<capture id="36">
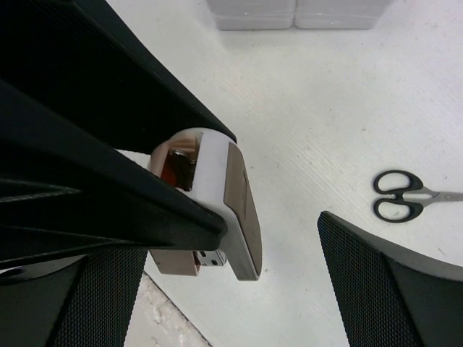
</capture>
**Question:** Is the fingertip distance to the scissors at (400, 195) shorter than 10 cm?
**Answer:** No

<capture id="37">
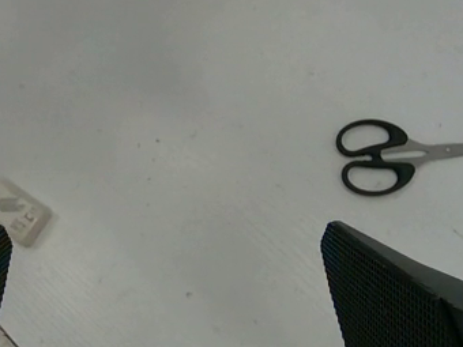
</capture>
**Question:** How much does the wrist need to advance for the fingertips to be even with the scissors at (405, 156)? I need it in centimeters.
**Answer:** 17.1 cm

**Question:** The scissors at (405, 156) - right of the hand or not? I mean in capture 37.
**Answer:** Yes

